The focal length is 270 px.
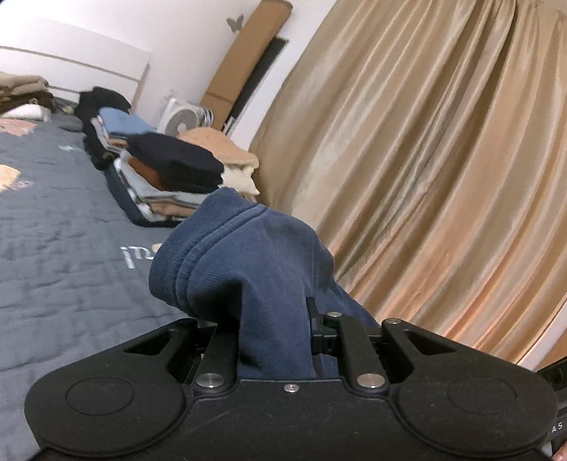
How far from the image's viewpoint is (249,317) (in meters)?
0.08

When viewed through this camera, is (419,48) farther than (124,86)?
No

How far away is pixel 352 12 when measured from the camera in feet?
3.90

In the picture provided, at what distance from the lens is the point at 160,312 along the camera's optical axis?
1.259 ft

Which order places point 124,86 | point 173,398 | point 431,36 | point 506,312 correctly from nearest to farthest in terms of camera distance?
point 173,398
point 506,312
point 431,36
point 124,86

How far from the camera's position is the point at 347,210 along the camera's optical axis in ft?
3.92

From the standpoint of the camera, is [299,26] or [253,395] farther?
[299,26]

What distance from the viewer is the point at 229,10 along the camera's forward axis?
1462 millimetres

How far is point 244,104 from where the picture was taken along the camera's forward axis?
163.0 centimetres

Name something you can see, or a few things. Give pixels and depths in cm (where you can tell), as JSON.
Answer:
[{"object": "bed", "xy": [46, 250]}, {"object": "white fan", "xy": [185, 120], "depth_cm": 148.3}, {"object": "gold curtain", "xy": [430, 158], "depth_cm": 97.0}, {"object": "white headboard", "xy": [82, 63]}, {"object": "blue garment", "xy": [247, 257]}, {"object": "leaning cardboard panel", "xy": [247, 56], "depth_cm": 152.4}]

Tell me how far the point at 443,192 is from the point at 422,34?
32.64 inches

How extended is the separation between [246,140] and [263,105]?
0.25m

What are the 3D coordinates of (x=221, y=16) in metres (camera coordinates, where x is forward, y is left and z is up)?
(1.460, 0.445, 1.502)

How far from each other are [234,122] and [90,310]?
157.4 cm

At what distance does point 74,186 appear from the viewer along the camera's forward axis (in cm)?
55.9

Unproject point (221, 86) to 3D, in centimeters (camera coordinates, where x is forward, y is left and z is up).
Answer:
(161.1, 41.8, 95.2)

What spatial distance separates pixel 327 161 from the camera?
125.4cm

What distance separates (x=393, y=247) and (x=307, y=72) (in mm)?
1045
